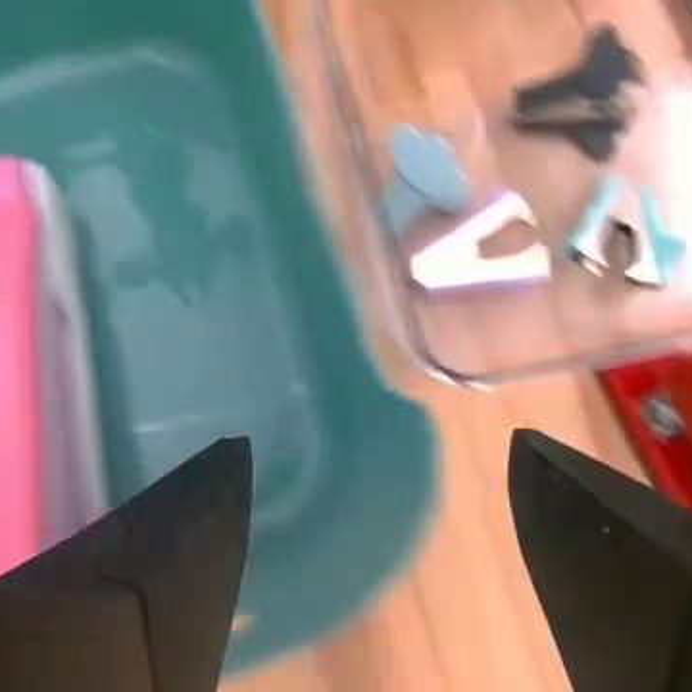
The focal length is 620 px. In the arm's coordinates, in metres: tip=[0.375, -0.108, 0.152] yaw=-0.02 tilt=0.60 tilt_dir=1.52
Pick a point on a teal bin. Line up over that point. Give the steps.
Teal bin: at (122, 89)
Going straight down, the gripper lands at: (342, 483)
Gap right in the image ~ -0.105 m
Gap up in the image ~ 0.180 m
Image right, in the arm's axes = (cos(yaw), sin(yaw)) = (cos(-0.02), sin(-0.02)) = (1.000, -0.020)
Image up, in the arm's axes = (-sin(yaw), cos(yaw)) = (0.020, 1.000)
Move = gap right * image right + gap up * image up = -0.105 * (1.000, -0.020) + 0.180 * (0.020, 1.000) = (-0.101, 0.182) m
Target = tip + move = (0.375, -0.108) + (-0.101, 0.182) = (0.274, 0.074) m
Length of the move = sqrt((-0.101)**2 + 0.182**2) = 0.208 m
Lined up already (within 0.02 m)? 0.208 >= 0.02, so no
